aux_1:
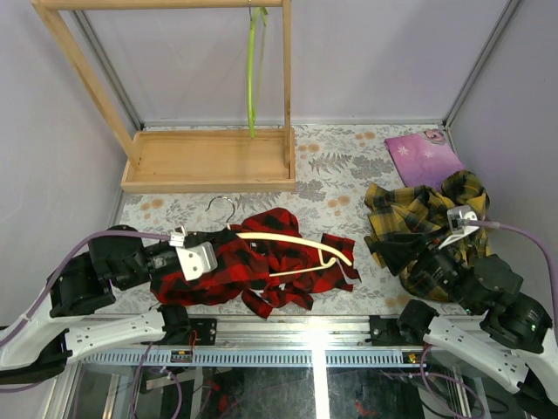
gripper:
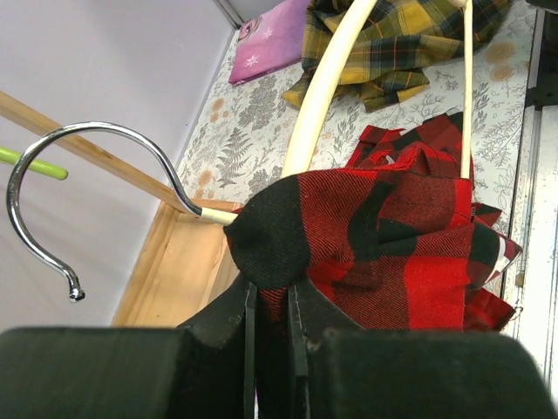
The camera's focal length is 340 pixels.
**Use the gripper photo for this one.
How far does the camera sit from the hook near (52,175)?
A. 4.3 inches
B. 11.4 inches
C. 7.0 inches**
B. 11.4 inches

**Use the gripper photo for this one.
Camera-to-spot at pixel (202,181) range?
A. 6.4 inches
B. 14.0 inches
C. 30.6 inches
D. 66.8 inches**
C. 30.6 inches

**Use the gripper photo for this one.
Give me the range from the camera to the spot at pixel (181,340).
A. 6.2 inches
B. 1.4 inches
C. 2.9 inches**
B. 1.4 inches

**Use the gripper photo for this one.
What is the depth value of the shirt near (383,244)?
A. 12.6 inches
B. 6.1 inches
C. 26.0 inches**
B. 6.1 inches

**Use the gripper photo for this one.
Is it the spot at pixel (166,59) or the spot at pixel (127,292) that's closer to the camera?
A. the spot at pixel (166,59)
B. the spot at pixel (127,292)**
B. the spot at pixel (127,292)

